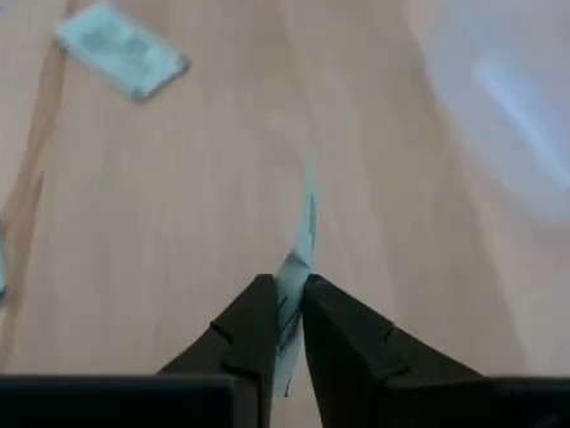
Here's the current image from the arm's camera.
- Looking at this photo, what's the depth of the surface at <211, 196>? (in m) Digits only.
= 0.170
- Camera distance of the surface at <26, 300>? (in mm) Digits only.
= 135
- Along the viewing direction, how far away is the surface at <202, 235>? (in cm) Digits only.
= 16.1
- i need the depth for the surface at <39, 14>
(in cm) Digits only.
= 19.6
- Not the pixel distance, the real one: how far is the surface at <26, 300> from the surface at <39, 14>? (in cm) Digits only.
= 14.6
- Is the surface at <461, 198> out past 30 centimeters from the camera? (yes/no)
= no
